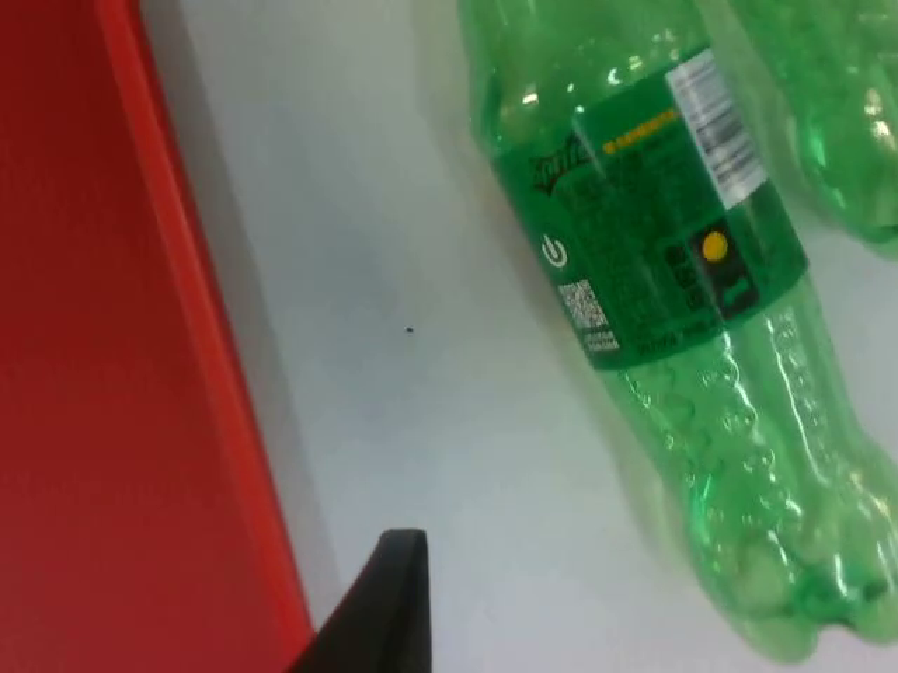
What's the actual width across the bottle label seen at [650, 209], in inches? 2.1 inches.
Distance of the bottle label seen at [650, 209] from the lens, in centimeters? 18.9 centimeters.
